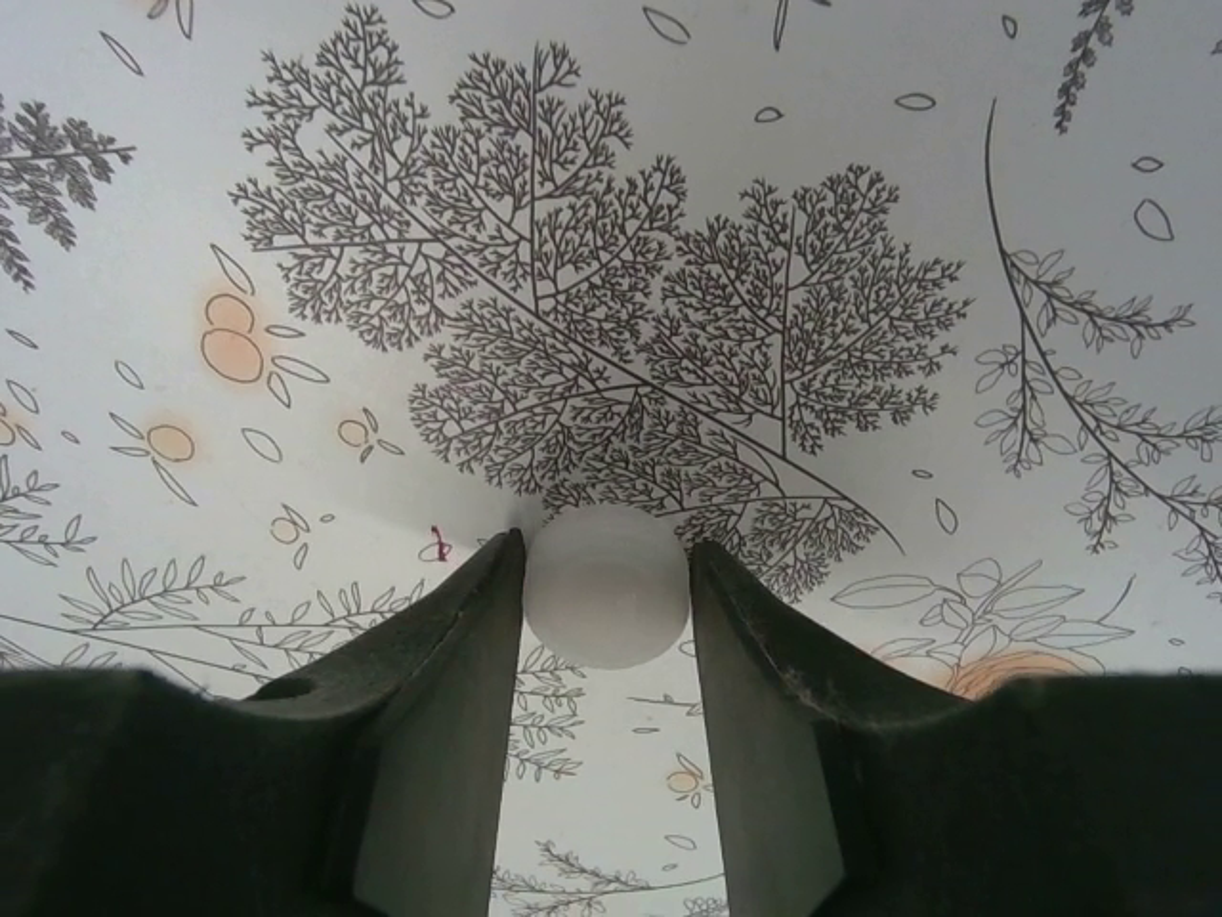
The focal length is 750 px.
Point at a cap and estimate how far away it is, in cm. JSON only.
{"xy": [608, 602], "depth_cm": 14.0}
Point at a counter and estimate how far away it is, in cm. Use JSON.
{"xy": [917, 115], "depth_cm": 11.1}
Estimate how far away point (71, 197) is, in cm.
12.0
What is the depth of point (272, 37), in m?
0.108
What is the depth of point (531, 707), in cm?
17.2
